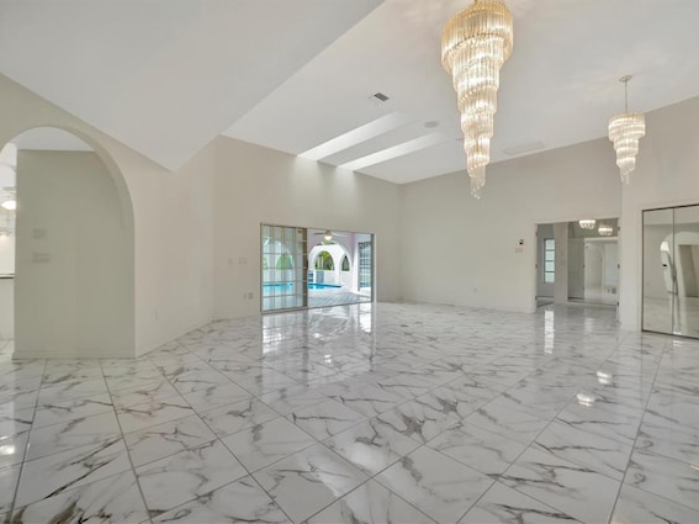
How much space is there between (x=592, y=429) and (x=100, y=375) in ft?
15.1

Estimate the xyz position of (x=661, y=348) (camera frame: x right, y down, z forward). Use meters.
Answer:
(4.48, 1.24, 4.39)

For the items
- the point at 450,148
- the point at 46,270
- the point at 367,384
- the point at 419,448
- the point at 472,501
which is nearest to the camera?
the point at 472,501

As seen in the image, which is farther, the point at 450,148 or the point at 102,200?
the point at 450,148

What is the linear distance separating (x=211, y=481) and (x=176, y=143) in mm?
3621

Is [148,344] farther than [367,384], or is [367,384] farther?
[148,344]

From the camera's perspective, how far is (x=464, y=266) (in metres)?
8.78

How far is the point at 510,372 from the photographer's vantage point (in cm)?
341

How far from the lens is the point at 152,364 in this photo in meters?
3.78

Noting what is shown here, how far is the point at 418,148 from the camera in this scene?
23.4 feet

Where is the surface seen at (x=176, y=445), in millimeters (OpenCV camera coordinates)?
(-1134, 1211, 2090)

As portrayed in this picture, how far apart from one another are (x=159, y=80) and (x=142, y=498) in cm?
282

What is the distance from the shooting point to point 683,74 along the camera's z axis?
4.23m

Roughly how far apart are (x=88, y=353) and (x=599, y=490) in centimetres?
522

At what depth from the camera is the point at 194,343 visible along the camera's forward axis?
4.73 metres

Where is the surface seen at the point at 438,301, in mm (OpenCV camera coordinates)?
(2680, 1184, 9339)

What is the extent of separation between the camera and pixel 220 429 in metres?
2.28

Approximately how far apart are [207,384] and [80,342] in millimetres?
2203

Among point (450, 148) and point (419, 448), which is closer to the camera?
point (419, 448)

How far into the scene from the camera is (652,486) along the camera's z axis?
1.65 meters

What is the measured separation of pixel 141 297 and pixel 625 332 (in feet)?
25.4

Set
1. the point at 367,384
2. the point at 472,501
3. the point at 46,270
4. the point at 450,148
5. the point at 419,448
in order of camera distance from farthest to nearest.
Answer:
the point at 450,148, the point at 46,270, the point at 367,384, the point at 419,448, the point at 472,501

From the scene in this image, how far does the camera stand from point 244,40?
2.19 metres
